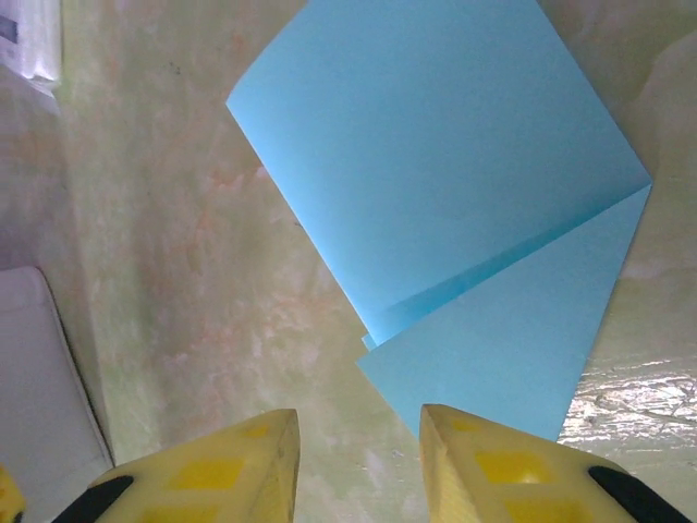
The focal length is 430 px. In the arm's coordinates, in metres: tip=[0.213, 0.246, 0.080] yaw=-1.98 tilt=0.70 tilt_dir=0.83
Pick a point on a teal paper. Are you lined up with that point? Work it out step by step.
Teal paper: at (436, 197)
Spot straight below the gripper: (473, 339)
Error right in the image ≈ -0.016 m
Error up in the image ≈ 0.045 m
Image right, in the arm's axes = (cos(yaw), sin(yaw)) = (cos(-1.98), sin(-1.98)) = (-0.398, -0.917)
Image up, in the arm's axes = (-sin(yaw), cos(yaw)) = (0.917, -0.398)
Move = error right · image right + error up · image up = -0.016 · (-0.398, -0.917) + 0.045 · (0.917, -0.398) = (0.048, -0.003) m
Target = tip + move = (0.213, 0.246) + (0.048, -0.003) = (0.261, 0.243) m
Length of the move = √(0.048² + (-0.003)²) = 0.048 m
Lined up (within 0.02 m)? 0.048 ≥ 0.02, so no
